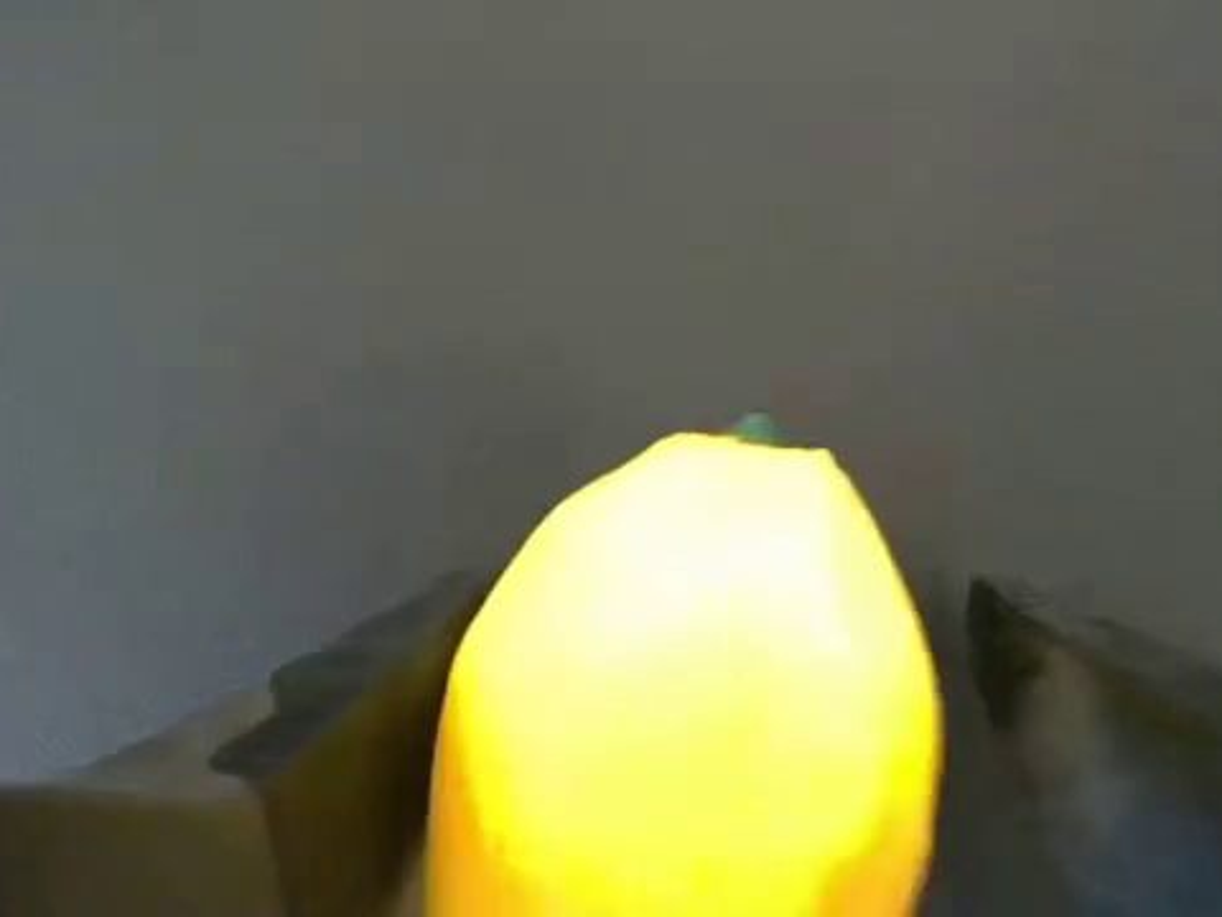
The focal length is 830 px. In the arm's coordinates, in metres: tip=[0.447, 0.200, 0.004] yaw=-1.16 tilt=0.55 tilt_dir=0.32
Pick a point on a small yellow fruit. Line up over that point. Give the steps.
Small yellow fruit: pixel (691, 668)
Spot straight below the gripper: (730, 611)
Gap right in the image ≈ -0.008 m
Gap up in the image ≈ -0.006 m
Image right, in the arm's axes = (cos(yaw), sin(yaw)) = (cos(-1.16), sin(-1.16)) = (0.399, -0.917)
Image up, in the arm's axes = (-sin(yaw), cos(yaw)) = (0.917, 0.399)
Move = gap right * image right + gap up * image up = -0.008 * (0.399, -0.917) + (-0.006) * (0.917, 0.399) = (-0.009, 0.005) m
New position = tip + move = (0.447, 0.200) + (-0.009, 0.005) = (0.438, 0.205) m
Length of the move = sqrt((-0.009)^2 + 0.005^2) = 0.010 m
Lined up before the move (within 0.02 m)? 0.010 < 0.02, so yes
